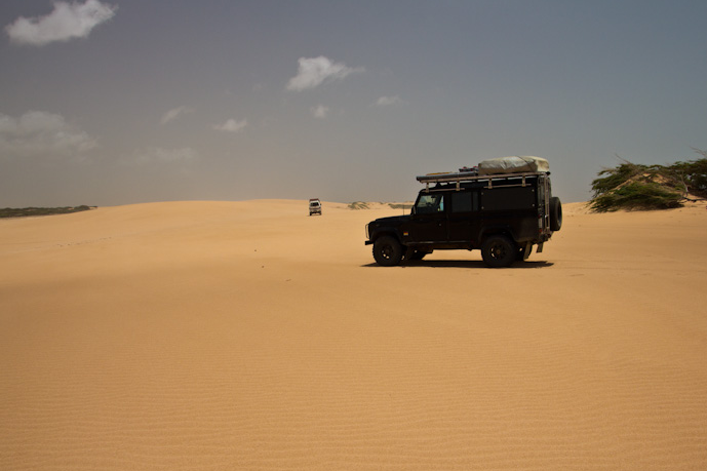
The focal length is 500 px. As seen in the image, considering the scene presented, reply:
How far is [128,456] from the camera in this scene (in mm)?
3675

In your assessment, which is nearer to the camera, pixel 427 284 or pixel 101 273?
pixel 427 284

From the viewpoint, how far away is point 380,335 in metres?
6.55

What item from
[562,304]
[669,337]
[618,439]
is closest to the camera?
[618,439]

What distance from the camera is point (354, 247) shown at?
21054 mm

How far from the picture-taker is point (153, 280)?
43.5 feet

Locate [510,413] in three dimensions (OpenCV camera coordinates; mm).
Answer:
(1272, 1438, 4086)

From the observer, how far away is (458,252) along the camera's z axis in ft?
59.2

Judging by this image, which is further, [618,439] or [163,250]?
[163,250]

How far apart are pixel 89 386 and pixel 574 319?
5.97 metres

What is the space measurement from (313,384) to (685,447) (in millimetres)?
3041

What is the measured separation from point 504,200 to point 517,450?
9495 mm

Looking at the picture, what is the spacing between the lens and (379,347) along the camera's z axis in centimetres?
602

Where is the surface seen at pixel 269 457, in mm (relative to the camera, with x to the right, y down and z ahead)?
(-589, 1554, 3563)

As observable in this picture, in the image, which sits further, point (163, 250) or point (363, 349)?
point (163, 250)

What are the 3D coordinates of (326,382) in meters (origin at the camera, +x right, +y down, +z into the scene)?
(-0.26, 1.43, 4.95)

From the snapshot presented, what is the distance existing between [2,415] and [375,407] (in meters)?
3.34

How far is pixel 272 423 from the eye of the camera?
13.4 ft

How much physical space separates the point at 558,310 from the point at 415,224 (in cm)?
641

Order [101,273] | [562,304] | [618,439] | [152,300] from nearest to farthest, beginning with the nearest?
[618,439] < [562,304] < [152,300] < [101,273]

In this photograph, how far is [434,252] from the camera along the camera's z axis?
60.3 ft

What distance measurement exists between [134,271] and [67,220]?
3979 centimetres

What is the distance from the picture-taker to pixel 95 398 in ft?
15.8
